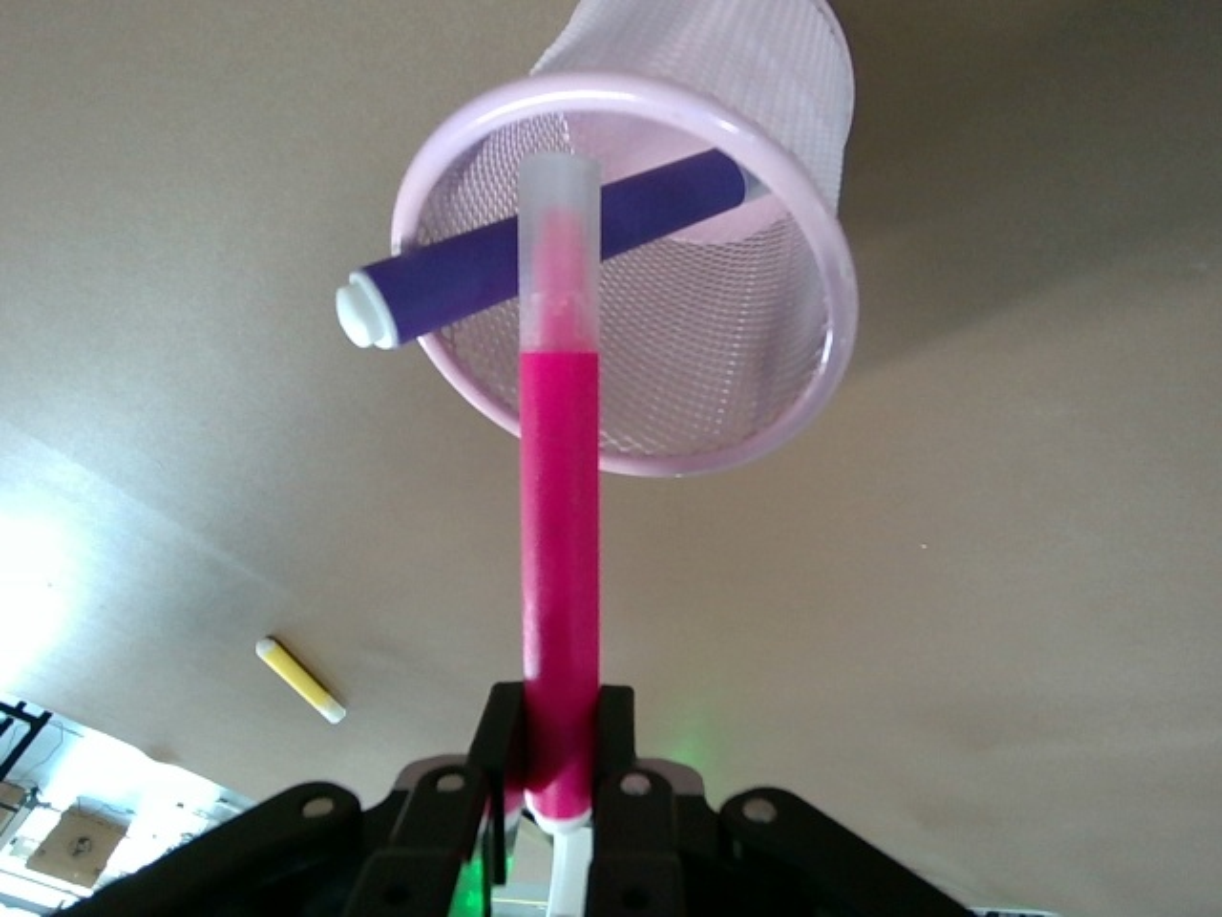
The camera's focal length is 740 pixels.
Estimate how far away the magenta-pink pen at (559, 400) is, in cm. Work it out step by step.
Actual size ≈ 12.4 cm
Endpoints: (559, 153), (559, 831)
Apparent size = 831 - 153 = 678 px
Distance from the camera = focal length × actual size / apparent size = 740 × 12.4 / 678 = 13.5 cm
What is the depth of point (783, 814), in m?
0.108
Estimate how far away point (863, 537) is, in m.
0.319
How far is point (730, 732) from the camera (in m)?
0.499
